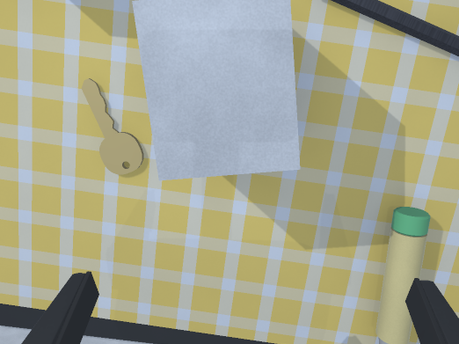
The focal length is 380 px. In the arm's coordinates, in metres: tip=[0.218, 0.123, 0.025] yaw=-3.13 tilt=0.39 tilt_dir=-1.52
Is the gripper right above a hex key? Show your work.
Hex key: pixel (409, 22)
Going straight down, the gripper lands at: (255, 184)
Error right in the picture ≈ 0.067 m
Error up in the picture ≈ 0.079 m
Picture right, in the arm's axes = (cos(yaw), sin(yaw)) = (cos(-3.13), sin(-3.13)) = (-1.000, -0.012)
Picture up, in the arm's axes = (-sin(yaw), cos(yaw)) = (0.012, -1.000)
Move = error right · picture right + error up · picture up = 0.067 · (-1.000, -0.012) + 0.079 · (0.012, -1.000) = (-0.066, -0.080) m
Goal = tip + move = (0.218, 0.123) + (-0.066, -0.080) = (0.152, 0.043) m
Distance to move = √((-0.066)² + (-0.080)²) = 0.104 m
Lined up (within 0.02 m)? 0.104 ≥ 0.02, so no
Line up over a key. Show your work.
Key: pixel (113, 140)
Going straight down, the gripper lands at: (255, 184)
Error right in the picture ≈ -0.072 m
Error up in the picture ≈ 0.023 m
Picture right, in the arm's axes = (cos(yaw), sin(yaw)) = (cos(-3.13), sin(-3.13)) = (-1.000, -0.012)
Picture up, in the arm's axes = (-sin(yaw), cos(yaw)) = (0.012, -1.000)
Move = error right · picture right + error up · picture up = -0.072 · (-1.000, -0.012) + 0.023 · (0.012, -1.000) = (0.072, -0.022) m
Goal = tip + move = (0.218, 0.123) + (0.072, -0.022) = (0.290, 0.101) m
Distance to move = √(0.072² + (-0.022)²) = 0.075 m
Lined up before the move (within 0.02 m)? 0.075 ≥ 0.02, so no
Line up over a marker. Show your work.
Marker: pixel (399, 282)
Going straight down, the gripper lands at: (255, 184)
Error right in the picture ≈ 0.073 m
Error up in the picture ≈ -0.045 m
Picture right, in the arm's axes = (cos(yaw), sin(yaw)) = (cos(-3.13), sin(-3.13)) = (-1.000, -0.012)
Picture up, in the arm's axes = (-sin(yaw), cos(yaw)) = (0.012, -1.000)
Move = error right · picture right + error up · picture up = 0.073 · (-1.000, -0.012) + (-0.045) · (0.012, -1.000) = (-0.074, 0.044) m
Goal = tip + move = (0.218, 0.123) + (-0.074, 0.044) = (0.144, 0.167) m
Distance to move = √((-0.074)² + 0.044²) = 0.086 m
Lined up before the move (within 0.02 m)? 0.086 ≥ 0.02, so no
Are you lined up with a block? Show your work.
Block: pixel (220, 82)
Going straight down, the gripper lands at: (255, 184)
Error right in the picture ≈ -0.012 m
Error up in the picture ≈ 0.052 m
Picture right, in the arm's axes = (cos(yaw), sin(yaw)) = (cos(-3.13), sin(-3.13)) = (-1.000, -0.012)
Picture up, in the arm's axes = (-sin(yaw), cos(yaw)) = (0.012, -1.000)
Move = error right · picture right + error up · picture up = -0.012 · (-1.000, -0.012) + 0.052 · (0.012, -1.000) = (0.013, -0.052) m
Goal = tip + move = (0.218, 0.123) + (0.013, -0.052) = (0.231, 0.071) m
Distance to move = √(0.013² + (-0.052)²) = 0.054 m
Lined up (within 0.02 m)? 0.054 ≥ 0.02, so no
